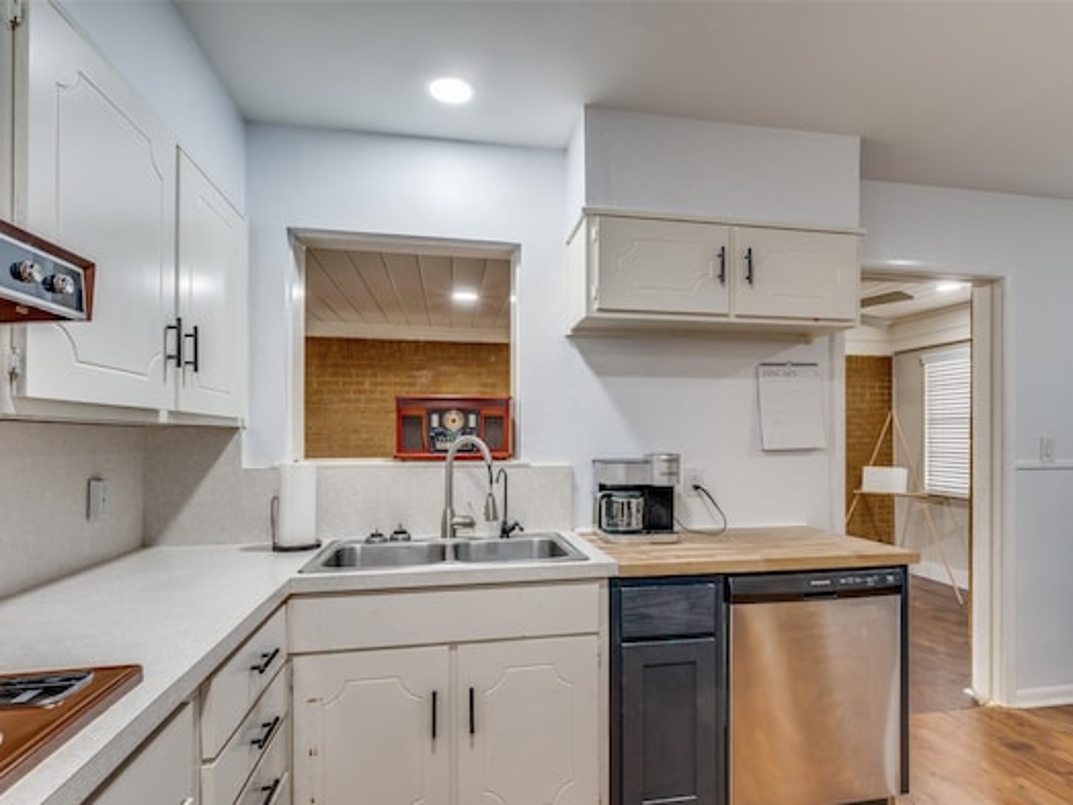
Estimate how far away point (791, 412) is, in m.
2.520
